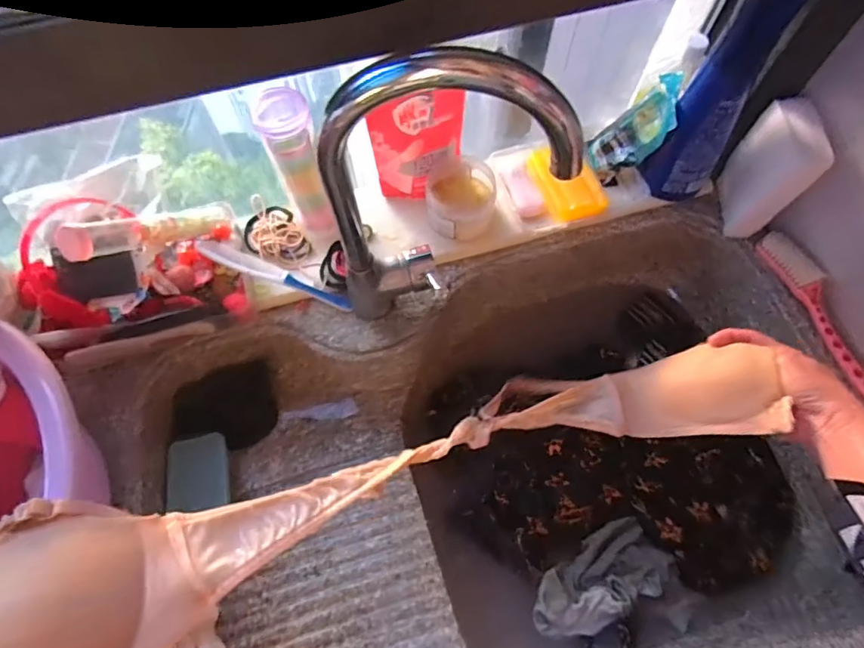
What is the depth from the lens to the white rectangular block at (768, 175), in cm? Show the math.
Edges: (819, 115), (721, 214)
Physical span parallel to the image plane ≈ 16.1 cm
Apparent span = √((819 - 721)² + (214 - 115)²) = 139 px
Focal length ≈ 510 px
Distance from the camera = focal length · physical span / apparent span = 510 · 16.1 / 139 = 59.1 cm
